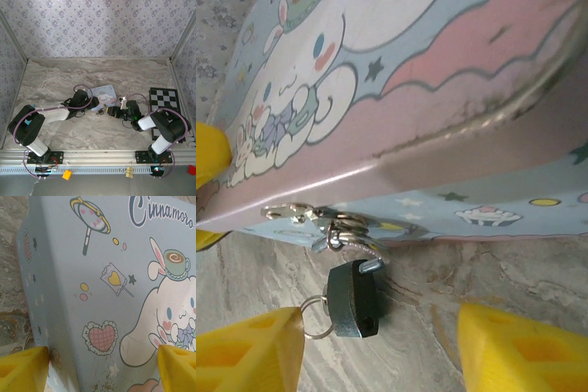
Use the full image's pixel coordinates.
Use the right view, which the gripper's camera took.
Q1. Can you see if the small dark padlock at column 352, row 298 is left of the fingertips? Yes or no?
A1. yes

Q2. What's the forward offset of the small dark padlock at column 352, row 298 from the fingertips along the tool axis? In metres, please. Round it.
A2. Roughly 0.03m.

